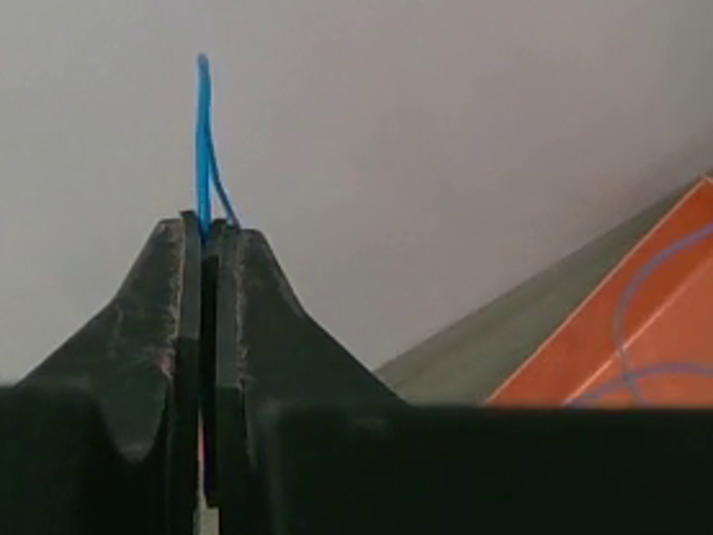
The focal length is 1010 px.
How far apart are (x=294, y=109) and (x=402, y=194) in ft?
0.289

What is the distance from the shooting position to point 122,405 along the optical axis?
8.0cm

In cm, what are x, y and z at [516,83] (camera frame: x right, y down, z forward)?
(6.6, -7.8, 42.9)

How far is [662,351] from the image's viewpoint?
518 millimetres

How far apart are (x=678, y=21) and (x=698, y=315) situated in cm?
15.3

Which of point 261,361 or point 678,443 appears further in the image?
point 261,361

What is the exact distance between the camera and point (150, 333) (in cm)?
9.8

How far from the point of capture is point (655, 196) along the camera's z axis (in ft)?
1.789

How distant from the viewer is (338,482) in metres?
0.034

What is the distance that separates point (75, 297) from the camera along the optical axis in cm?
43.9

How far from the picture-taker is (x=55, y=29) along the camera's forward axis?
32.1cm

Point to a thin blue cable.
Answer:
[204, 122]

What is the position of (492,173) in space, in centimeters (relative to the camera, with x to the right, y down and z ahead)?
(6.2, -4.4, 47.6)

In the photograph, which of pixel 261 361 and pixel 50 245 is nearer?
pixel 261 361

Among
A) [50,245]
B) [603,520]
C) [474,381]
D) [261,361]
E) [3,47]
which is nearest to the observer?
[603,520]

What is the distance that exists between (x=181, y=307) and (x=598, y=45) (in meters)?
0.357

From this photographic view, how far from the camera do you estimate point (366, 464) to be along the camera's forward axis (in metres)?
0.034

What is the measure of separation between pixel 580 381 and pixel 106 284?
239 mm
